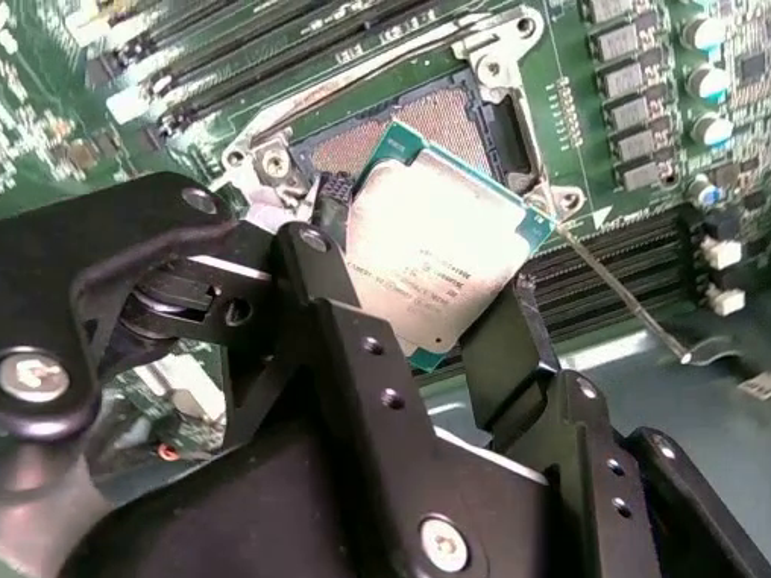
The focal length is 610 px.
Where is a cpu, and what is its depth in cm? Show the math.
Position in the image: (442, 251)
Endpoints: (351, 203), (492, 298)
Apparent size = sqrt((492 - 351)**2 + (298 - 203)**2) = 170 px
Physical size ~ 4.4 cm
Distance = focal length * physical size / apparent size = 610 * 4.4 / 170 = 15.8 cm
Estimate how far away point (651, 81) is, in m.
0.177
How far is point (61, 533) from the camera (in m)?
0.062
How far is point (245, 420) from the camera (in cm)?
10.4
